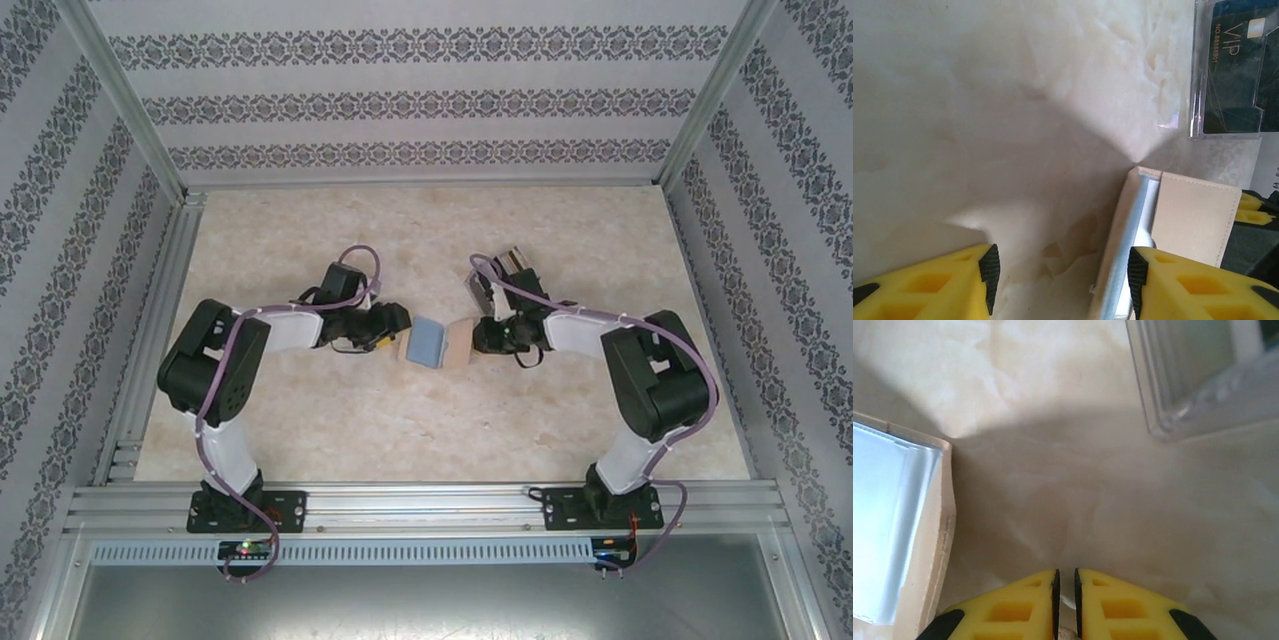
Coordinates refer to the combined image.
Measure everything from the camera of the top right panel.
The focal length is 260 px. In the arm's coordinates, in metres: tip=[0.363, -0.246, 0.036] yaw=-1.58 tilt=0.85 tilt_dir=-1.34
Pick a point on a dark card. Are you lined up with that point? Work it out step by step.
Dark card: at (1232, 73)
Spot straight below the gripper: (1026, 236)
Error right in the image ≈ 0.166 m
Error up in the image ≈ 0.070 m
Image right, in the arm's axes = (cos(yaw), sin(yaw)) = (cos(-1.58), sin(-1.58)) = (-0.009, -1.000)
Image up, in the arm's axes = (-sin(yaw), cos(yaw)) = (1.000, -0.009)
Move = error right × image right + error up × image up = 0.166 × (-0.009, -1.000) + 0.070 × (1.000, -0.009) = (0.069, -0.167) m
New position = tip + move = (0.363, -0.246) + (0.069, -0.167) = (0.432, -0.413) m
Length of the move = √(0.069² + (-0.167)²) = 0.181 m
Lined up (within 0.02 m)? 0.181 ≥ 0.02, so no
